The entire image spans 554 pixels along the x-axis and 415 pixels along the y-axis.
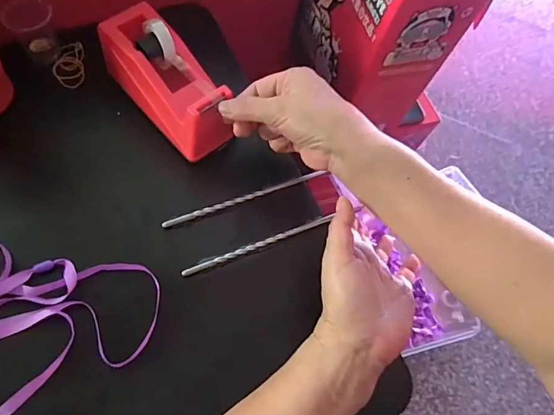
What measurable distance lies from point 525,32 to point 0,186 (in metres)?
2.09

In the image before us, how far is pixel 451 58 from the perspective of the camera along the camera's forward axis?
1733 mm

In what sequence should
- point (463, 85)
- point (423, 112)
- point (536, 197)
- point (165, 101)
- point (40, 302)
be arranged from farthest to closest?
point (463, 85)
point (536, 197)
point (423, 112)
point (165, 101)
point (40, 302)

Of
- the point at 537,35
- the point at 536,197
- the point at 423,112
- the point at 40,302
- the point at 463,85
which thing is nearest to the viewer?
the point at 40,302

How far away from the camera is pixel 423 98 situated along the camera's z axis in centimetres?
72.6

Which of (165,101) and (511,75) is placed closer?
(165,101)

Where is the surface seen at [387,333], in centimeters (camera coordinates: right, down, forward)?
(7.7, 9.2, 31.3)

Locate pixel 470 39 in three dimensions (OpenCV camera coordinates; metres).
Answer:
(0.725, -0.645, 1.748)

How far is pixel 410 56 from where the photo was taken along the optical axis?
0.50 m

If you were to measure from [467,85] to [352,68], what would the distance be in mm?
1340

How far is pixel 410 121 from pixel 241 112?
0.46 m

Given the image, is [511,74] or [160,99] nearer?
[160,99]

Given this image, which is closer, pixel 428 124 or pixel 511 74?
pixel 428 124

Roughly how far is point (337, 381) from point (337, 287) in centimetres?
6.5

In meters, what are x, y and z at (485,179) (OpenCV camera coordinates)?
(0.668, -0.091, 1.482)

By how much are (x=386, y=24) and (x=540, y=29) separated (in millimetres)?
1870

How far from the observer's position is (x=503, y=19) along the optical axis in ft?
6.13

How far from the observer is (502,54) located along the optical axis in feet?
5.88

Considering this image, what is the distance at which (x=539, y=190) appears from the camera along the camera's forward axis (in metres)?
1.50

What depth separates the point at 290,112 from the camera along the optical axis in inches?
13.20

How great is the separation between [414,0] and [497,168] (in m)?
1.24

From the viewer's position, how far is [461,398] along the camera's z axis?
3.697 feet

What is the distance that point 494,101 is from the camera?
5.485 feet
